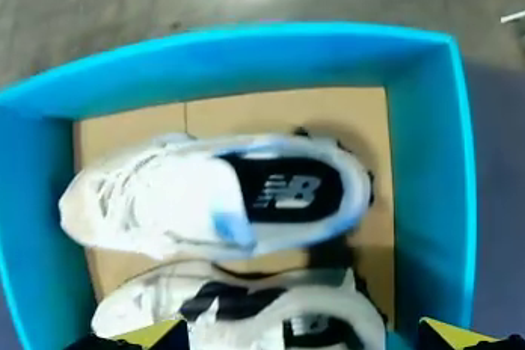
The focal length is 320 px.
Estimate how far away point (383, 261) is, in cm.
34.2
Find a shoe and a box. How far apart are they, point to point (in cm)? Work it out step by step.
Shoe: at (228, 198), depth ≈ 19.4 cm
Box: at (278, 56), depth ≈ 21.4 cm
Gap in the image plane ≈ 10.9 cm
Depth gap = 21.4 - 19.4 = 2.0 cm
Distance = √(gap in the image plane² + depth gap²) = √(10.9² + 2.0²) = 11.1 cm
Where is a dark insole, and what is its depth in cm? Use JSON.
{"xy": [288, 190], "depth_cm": 27.4}
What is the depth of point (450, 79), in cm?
19.7
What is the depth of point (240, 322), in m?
0.24
